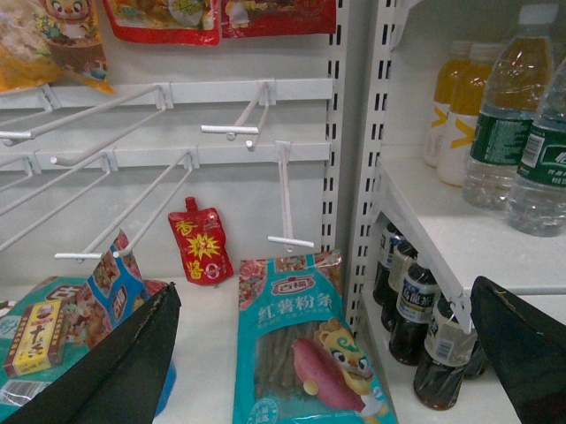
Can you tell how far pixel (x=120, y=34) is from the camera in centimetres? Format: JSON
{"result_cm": 46}

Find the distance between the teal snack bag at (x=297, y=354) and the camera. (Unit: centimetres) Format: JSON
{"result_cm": 49}

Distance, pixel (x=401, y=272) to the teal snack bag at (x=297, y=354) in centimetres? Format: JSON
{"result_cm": 21}

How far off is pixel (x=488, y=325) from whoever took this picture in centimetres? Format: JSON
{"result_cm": 9}

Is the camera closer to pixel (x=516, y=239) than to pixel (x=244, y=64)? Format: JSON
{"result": true}

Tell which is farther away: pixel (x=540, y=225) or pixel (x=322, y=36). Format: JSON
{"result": "pixel (x=322, y=36)"}

